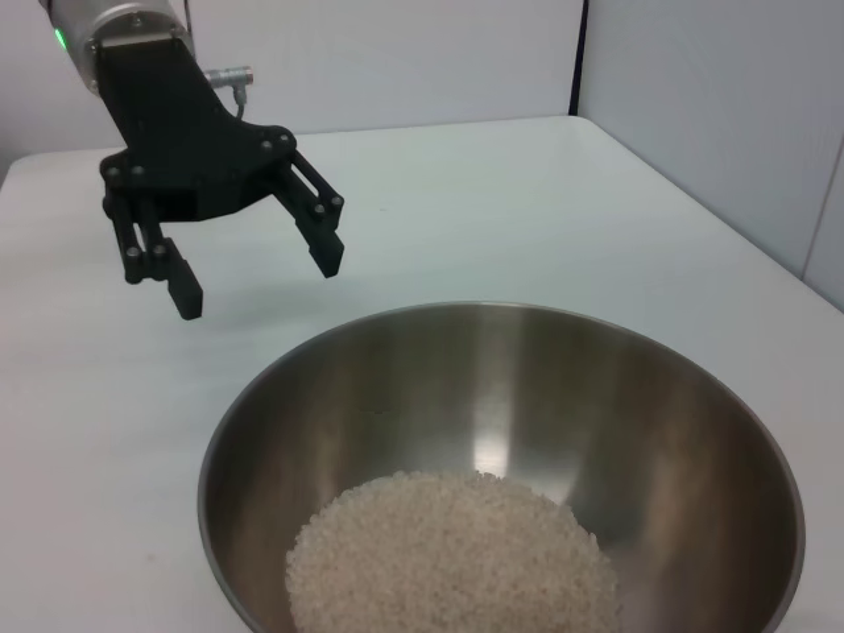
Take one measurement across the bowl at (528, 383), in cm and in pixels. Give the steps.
Real size ≈ 22.0 cm
Edge pixels: (202, 468), (789, 468)
Size in pixels = 789 − 202 = 587 px
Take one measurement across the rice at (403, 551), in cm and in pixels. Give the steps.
Real size ≈ 14.3 cm
Edge pixels: (289, 551), (600, 551)
Size in pixels = 600 − 289 = 311 px
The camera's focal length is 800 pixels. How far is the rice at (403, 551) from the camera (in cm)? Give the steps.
Distance = focal length × real size ÷ size in pixels = 800 × 14.3 ÷ 311 = 36.8 cm
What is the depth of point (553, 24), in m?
0.850
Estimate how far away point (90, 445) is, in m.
0.433
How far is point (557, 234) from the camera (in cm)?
66.4
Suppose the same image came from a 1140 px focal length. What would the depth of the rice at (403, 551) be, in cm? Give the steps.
Distance = focal length × real size ÷ size in pixels = 1140 × 14.3 ÷ 311 = 52.4 cm
